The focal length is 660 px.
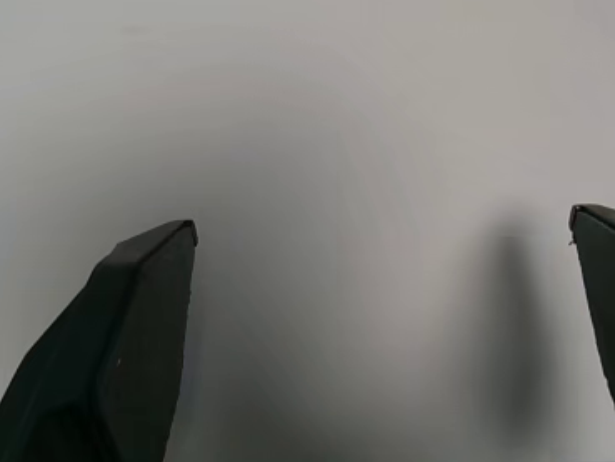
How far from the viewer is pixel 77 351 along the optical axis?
87mm

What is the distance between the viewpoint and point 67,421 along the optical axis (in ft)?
0.265

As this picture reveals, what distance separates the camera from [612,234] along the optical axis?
0.108 m

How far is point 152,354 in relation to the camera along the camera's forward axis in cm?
10.1

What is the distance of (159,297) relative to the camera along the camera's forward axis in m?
0.106

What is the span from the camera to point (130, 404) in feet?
0.297

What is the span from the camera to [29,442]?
7.6cm

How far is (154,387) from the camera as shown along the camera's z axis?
100 mm
